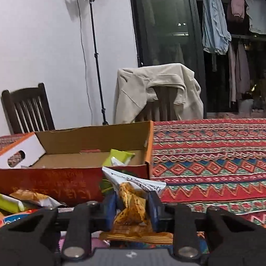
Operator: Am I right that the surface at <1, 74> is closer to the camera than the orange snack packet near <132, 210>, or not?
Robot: No.
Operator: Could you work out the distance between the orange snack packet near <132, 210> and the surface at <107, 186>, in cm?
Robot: 14.7 centimeters.
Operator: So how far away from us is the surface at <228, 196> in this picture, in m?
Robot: 0.257 meters.
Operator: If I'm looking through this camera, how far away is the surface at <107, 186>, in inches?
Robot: 10.0 inches.
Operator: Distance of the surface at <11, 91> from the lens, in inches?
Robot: 37.5 inches.
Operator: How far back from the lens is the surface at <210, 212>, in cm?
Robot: 8.3 centimeters.
